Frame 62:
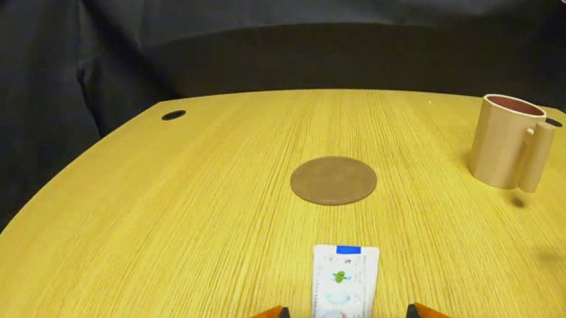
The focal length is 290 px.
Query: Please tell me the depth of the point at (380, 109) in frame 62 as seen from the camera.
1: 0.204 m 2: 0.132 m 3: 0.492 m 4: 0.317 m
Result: 3: 0.492 m
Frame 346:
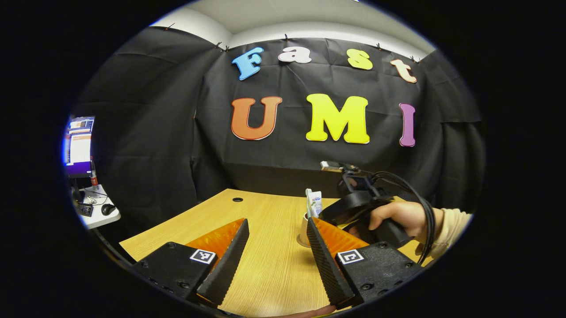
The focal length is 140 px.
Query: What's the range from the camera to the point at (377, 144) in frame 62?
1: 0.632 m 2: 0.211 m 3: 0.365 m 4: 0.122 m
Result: 3: 0.365 m
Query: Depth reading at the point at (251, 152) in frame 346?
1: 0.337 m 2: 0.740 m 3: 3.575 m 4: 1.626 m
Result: 2: 0.740 m
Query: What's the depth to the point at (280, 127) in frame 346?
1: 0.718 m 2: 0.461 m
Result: 1: 0.718 m
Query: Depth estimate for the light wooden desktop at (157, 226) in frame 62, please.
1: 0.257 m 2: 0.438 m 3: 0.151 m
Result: 1: 0.257 m
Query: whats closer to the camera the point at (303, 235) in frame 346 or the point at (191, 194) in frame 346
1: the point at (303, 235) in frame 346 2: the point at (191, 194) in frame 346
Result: 1: the point at (303, 235) in frame 346
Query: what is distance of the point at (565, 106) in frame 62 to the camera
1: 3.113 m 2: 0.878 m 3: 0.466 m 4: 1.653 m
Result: 3: 0.466 m
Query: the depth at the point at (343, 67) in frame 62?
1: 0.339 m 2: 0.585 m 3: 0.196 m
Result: 2: 0.585 m
